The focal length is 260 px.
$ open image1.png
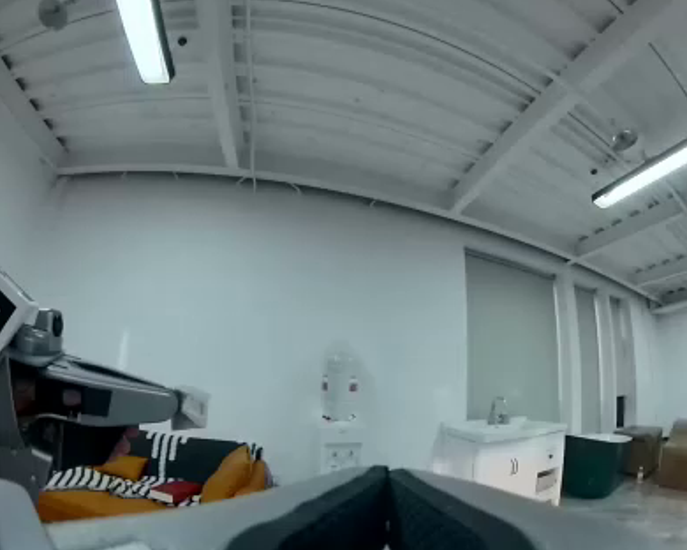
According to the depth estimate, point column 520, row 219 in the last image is 2.69 m from the camera.
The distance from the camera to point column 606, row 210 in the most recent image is 2.14 m.
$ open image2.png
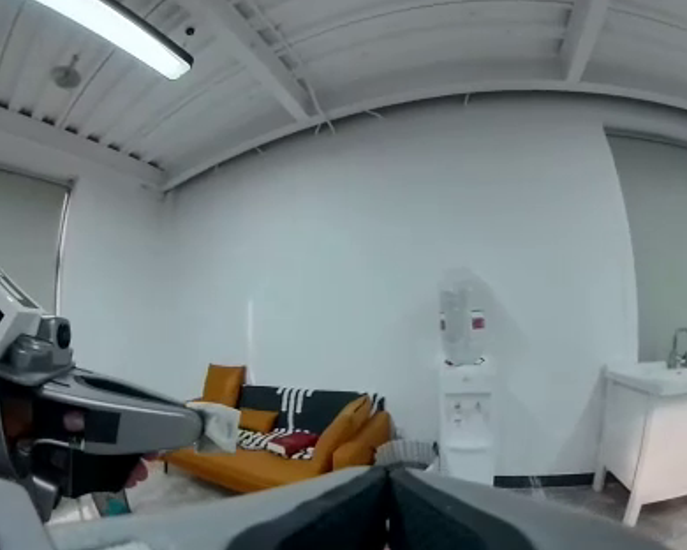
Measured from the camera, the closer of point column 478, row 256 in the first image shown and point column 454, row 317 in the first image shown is point column 454, row 317 in the first image shown.
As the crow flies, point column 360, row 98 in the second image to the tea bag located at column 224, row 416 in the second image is 2.33 m.
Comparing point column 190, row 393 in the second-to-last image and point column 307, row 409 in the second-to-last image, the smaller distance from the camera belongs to point column 190, row 393 in the second-to-last image.
